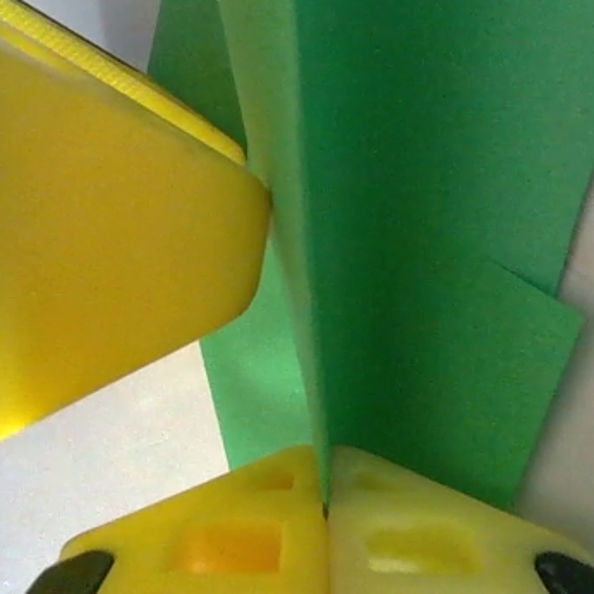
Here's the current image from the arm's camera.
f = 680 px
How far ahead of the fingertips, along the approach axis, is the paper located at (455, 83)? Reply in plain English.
The paper located at (455, 83) lies ahead of the gripper tips, along the gripper axis, by 1.2 centimeters.

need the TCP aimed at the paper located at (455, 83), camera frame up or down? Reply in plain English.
Per the wrist feed, pointing the jaws at the paper located at (455, 83) needs a move up.

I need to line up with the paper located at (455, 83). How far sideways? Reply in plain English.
The TCP must translate sideways to align with the paper located at (455, 83), by 1.5 centimeters to the right.

